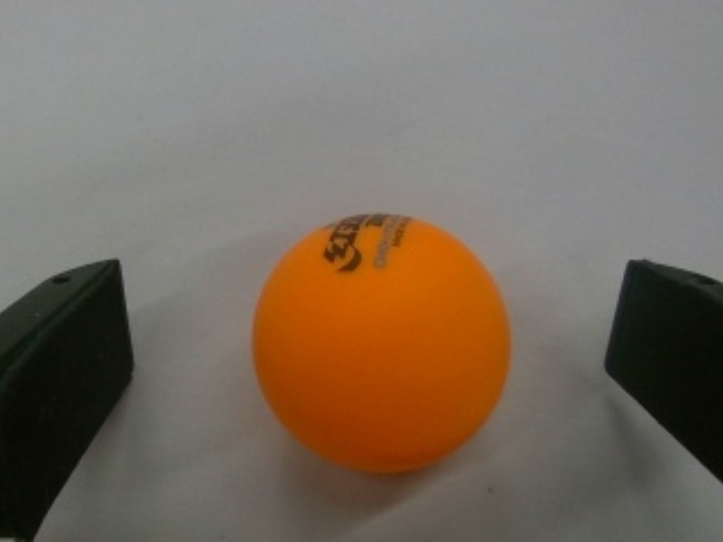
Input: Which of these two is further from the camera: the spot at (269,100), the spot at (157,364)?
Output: The spot at (269,100) is farther.
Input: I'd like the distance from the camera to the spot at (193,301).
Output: Roughly 102 millimetres from the viewpoint.
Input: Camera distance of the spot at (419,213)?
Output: I'd estimate 117 millimetres.
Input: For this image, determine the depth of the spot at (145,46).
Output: Maybe 132 millimetres.
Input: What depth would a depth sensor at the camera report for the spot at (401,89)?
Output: Somewhere near 134 millimetres.
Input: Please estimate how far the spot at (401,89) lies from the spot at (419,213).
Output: That's roughly 39 millimetres.
